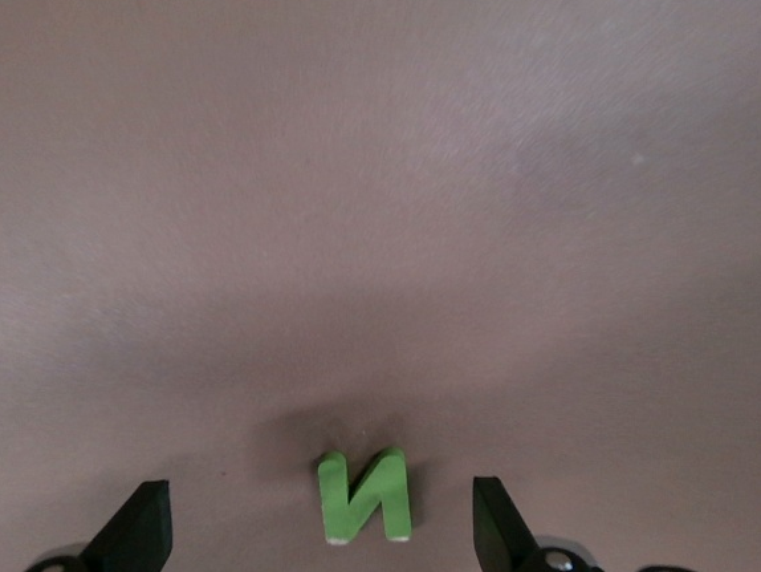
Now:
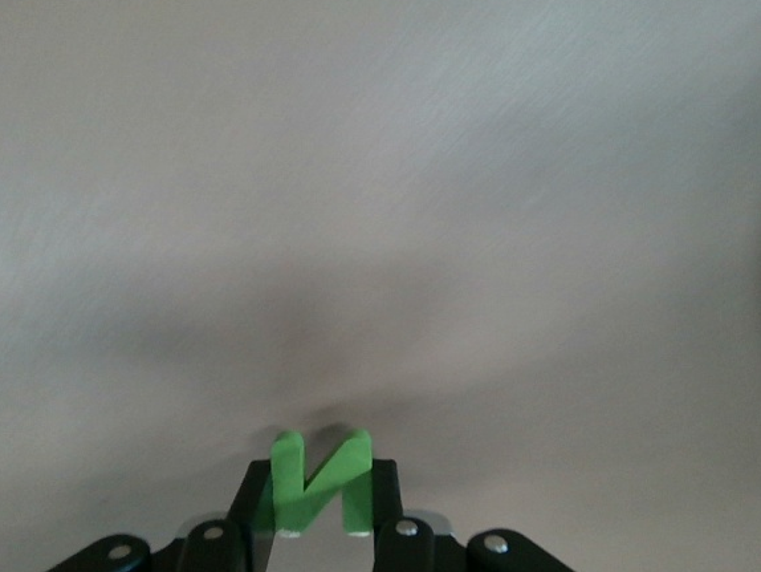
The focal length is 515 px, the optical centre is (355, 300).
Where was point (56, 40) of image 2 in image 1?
[184, 23]
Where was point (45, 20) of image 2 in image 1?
[174, 6]
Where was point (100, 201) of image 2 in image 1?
[223, 172]
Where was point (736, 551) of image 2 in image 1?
out of view
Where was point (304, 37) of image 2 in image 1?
[417, 4]
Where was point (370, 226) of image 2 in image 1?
[486, 184]
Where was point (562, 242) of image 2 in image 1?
[682, 190]
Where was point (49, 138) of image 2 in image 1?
[177, 115]
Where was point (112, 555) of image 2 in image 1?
on the gripper
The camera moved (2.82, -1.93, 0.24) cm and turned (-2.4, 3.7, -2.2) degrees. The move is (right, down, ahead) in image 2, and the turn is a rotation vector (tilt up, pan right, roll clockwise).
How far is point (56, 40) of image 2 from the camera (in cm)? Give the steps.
Same point in image 1: (184, 23)
Lens distortion: small
Corrected for the turn = (184, 23) rotated by (2.4, -3.7, 2.2) degrees = (153, -20)
Shift in x = 153 - 56 = 97 px
Pixels from centre = 153 - 355 = -202 px
Depth = (focal length · move right - pixels from centre · move ahead) / shift = (515 · 2.82 - (-202) · 0.24) / 97 = (1452.3 - (-48.48)) / 97 = 1500.78 / 97 = 15.5 cm
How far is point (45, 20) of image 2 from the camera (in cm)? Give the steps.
Same point in image 1: (174, 6)
Lens distortion: small
Corrected for the turn = (174, 6) rotated by (2.4, -3.7, 2.2) degrees = (143, -39)
Shift in x = 143 - 45 = 98 px
Pixels from centre = 143 - 355 = -212 px
Depth = (focal length · move right - pixels from centre · move ahead) / shift = (515 · 2.82 - (-212) · 0.24) / 98 = (1452.3 - (-50.88)) / 98 = 1503.18 / 98 = 15.3 cm
